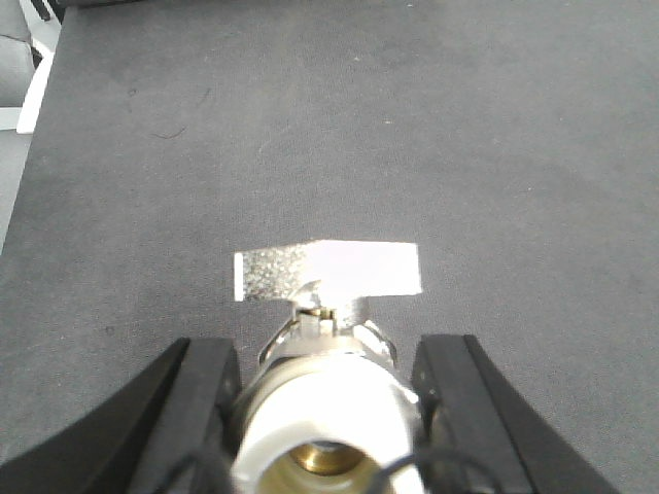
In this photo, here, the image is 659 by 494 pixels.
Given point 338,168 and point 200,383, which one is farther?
point 338,168

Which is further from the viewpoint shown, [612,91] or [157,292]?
[612,91]

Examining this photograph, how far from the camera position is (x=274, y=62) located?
26.64 inches

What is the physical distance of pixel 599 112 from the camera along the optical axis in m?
0.598

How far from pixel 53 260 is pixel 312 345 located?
1.657 feet

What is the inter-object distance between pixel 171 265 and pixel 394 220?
236 mm

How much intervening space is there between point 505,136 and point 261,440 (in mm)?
562

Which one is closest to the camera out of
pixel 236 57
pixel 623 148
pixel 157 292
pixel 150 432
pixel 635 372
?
pixel 150 432

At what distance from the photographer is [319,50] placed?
0.684 meters

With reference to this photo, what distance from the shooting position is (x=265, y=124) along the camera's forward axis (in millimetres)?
620

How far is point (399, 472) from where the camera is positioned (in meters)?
0.086

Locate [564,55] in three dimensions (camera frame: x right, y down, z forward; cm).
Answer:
(31.5, -21.6, 65.3)

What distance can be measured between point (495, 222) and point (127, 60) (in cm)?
52.7

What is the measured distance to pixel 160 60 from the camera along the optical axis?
69.4cm

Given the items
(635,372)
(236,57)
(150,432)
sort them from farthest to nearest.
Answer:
(236,57) > (635,372) > (150,432)

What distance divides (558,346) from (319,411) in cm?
42.5

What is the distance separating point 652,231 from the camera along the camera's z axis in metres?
0.510

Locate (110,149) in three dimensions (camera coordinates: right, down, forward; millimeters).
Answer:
(-248, -89, 613)

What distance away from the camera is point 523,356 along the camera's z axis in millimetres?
449

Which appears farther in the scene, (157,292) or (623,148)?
(623,148)

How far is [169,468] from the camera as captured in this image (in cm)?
7.5

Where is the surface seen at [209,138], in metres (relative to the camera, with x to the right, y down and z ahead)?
(-0.130, -0.104, 0.613)
